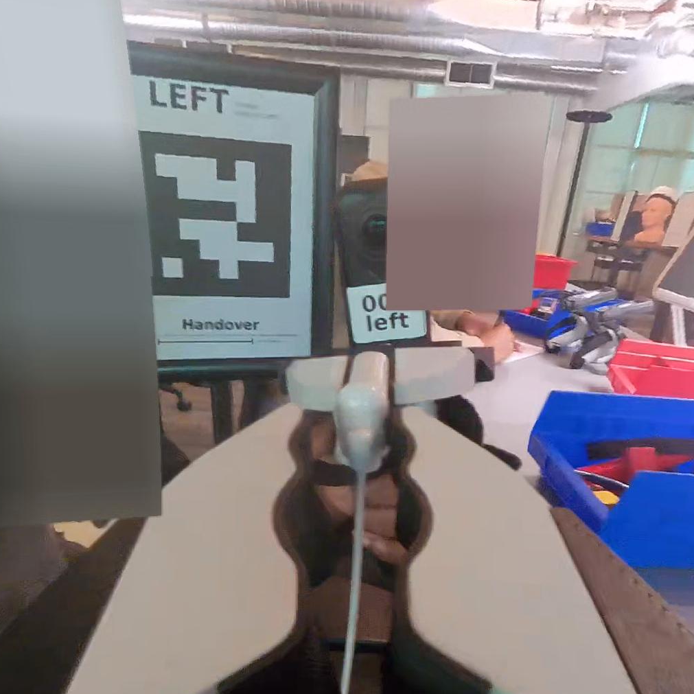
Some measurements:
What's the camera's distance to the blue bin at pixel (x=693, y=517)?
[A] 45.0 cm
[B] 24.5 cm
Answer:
A
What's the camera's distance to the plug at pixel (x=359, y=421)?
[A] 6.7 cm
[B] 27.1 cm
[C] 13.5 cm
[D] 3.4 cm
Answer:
C
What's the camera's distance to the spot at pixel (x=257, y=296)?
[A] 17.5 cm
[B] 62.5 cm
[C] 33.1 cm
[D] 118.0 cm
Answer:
B
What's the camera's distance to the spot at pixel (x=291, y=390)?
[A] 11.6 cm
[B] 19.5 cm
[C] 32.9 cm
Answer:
B
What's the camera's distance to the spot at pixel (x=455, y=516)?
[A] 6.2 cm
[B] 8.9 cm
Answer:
B
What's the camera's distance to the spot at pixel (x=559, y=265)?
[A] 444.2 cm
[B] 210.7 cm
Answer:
B
